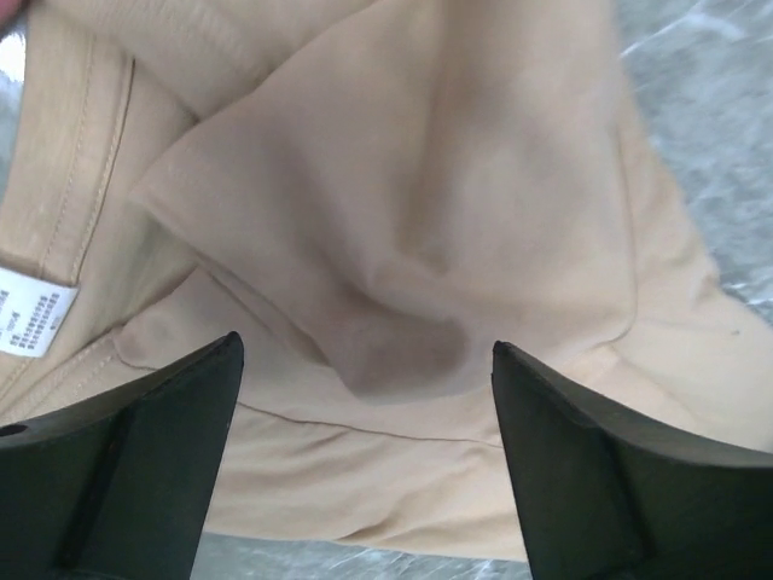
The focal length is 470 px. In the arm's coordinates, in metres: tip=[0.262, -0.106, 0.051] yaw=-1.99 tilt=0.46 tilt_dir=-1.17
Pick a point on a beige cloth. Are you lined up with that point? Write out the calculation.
Beige cloth: pixel (412, 184)
Going straight down, the gripper lands at: (335, 284)
Offset right in the image ~ 0.029 m
Offset up in the image ~ 0.037 m
Image right, in the arm's axes = (cos(yaw), sin(yaw)) = (cos(-1.99), sin(-1.99)) = (-0.407, -0.913)
Image up, in the arm's axes = (-sin(yaw), cos(yaw)) = (0.913, -0.407)
Move = offset right * image right + offset up * image up = 0.029 * (-0.407, -0.913) + 0.037 * (0.913, -0.407) = (0.022, -0.042) m
New position = tip + move = (0.262, -0.106) + (0.022, -0.042) = (0.284, -0.148) m
Distance to move = sqrt(0.022**2 + (-0.042)**2) = 0.047 m
Lined up (within 0.02 m)? 0.047 >= 0.02, so no
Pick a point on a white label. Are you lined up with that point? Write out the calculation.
White label: pixel (33, 305)
Going straight down, the gripper lands at: (335, 284)
Offset right in the image ~ -0.098 m
Offset up in the image ~ 0.012 m, after correcting for the viewing angle (in raw pixels, the point is below the landing spot)
Image right, in the arm's axes = (cos(yaw), sin(yaw)) = (cos(-1.99), sin(-1.99)) = (-0.407, -0.913)
Image up, in the arm's axes = (-sin(yaw), cos(yaw)) = (0.913, -0.407)
Move = offset right * image right + offset up * image up = -0.098 * (-0.407, -0.913) + 0.012 * (0.913, -0.407) = (0.051, 0.085) m
New position = tip + move = (0.262, -0.106) + (0.051, 0.085) = (0.313, -0.021) m
Distance to move = sqrt(0.051**2 + 0.085**2) = 0.099 m
Lined up (within 0.02 m)? 0.099 >= 0.02, so no
